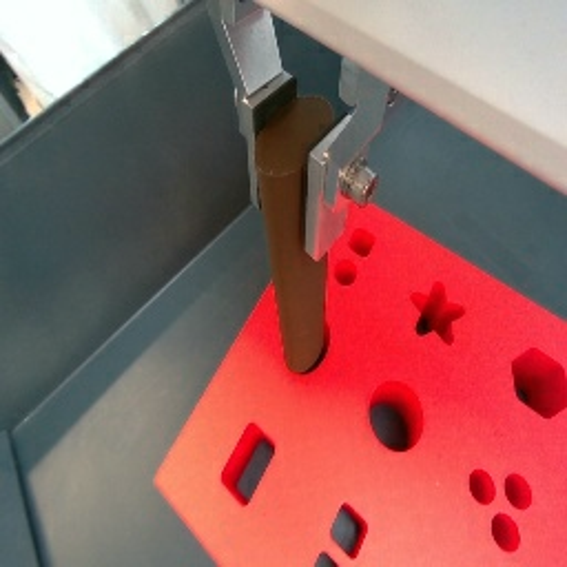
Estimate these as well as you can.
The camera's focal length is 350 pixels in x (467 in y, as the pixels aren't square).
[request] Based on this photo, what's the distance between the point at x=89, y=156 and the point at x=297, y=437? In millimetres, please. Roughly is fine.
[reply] 220 millimeters
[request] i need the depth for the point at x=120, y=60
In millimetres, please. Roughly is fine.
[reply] 254 millimeters
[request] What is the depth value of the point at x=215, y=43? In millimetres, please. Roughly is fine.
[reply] 283 millimeters
